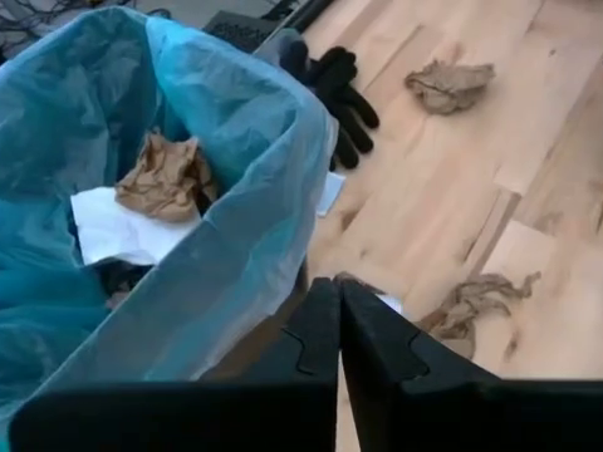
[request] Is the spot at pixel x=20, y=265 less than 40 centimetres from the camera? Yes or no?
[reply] Yes.
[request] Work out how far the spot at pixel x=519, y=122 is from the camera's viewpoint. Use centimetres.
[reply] 44.9 centimetres.
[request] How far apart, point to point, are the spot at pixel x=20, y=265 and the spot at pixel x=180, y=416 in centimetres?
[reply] 23.0 centimetres.
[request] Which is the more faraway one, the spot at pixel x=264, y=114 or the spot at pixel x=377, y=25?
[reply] The spot at pixel x=377, y=25.
